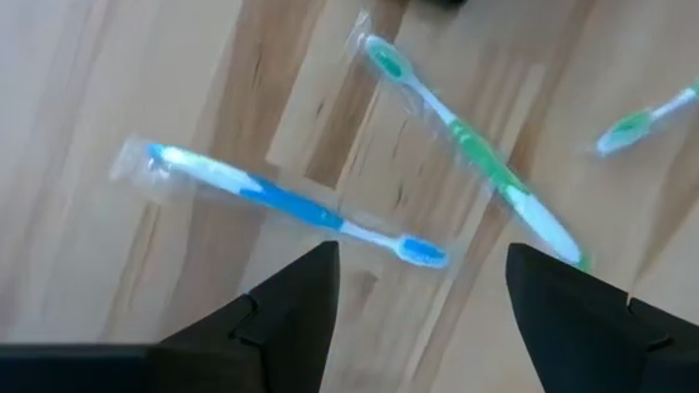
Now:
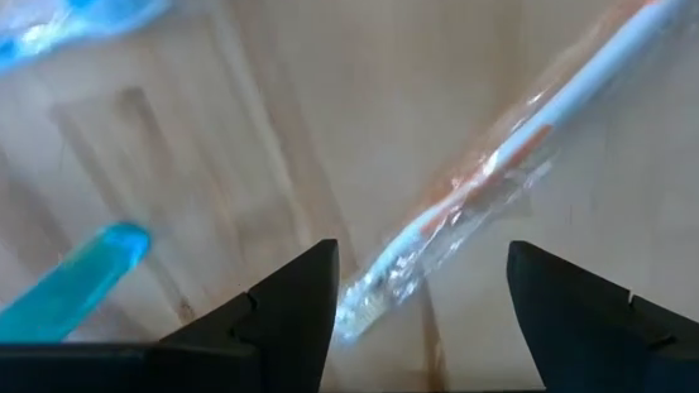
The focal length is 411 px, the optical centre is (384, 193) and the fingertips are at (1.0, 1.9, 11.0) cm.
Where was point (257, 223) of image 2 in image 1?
[374, 378]
